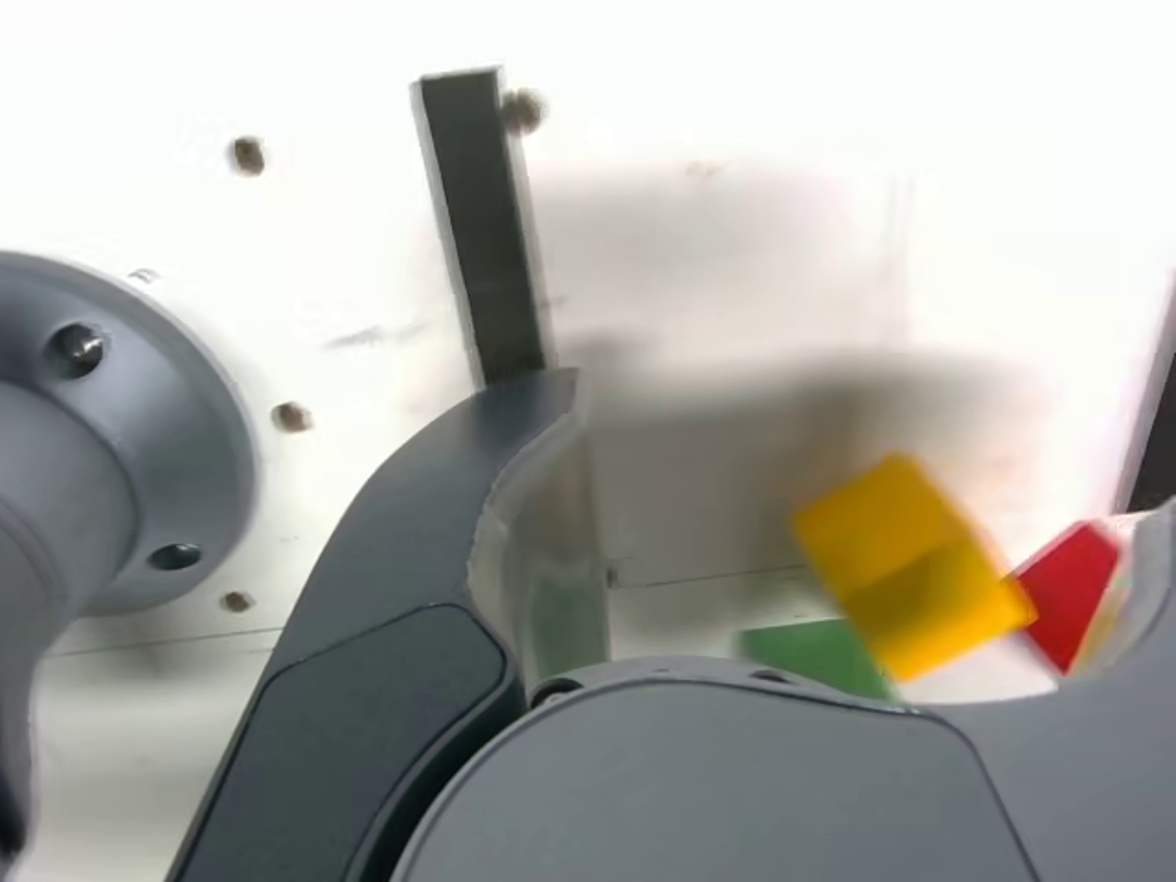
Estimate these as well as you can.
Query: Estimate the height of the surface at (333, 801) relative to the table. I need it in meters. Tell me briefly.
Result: Its height is 0.138 m.
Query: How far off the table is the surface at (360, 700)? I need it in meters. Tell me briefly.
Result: It's 0.129 m up.
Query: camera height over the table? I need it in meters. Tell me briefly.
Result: It's 0.177 m up.
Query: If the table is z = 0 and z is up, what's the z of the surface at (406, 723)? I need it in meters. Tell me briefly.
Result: It's 0.132 m up.
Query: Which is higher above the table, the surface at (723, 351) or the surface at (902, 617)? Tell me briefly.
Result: It's the surface at (902, 617).
